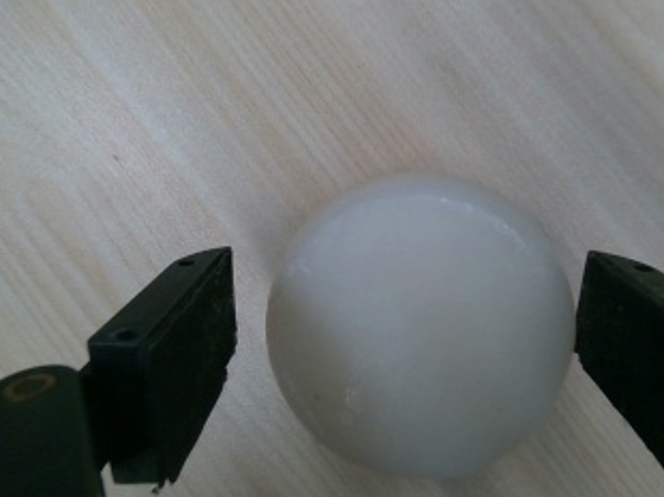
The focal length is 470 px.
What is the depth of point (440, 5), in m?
0.12
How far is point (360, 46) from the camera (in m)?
0.12
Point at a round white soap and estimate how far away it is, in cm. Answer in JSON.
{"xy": [420, 324], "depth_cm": 9.3}
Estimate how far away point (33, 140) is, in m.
0.13
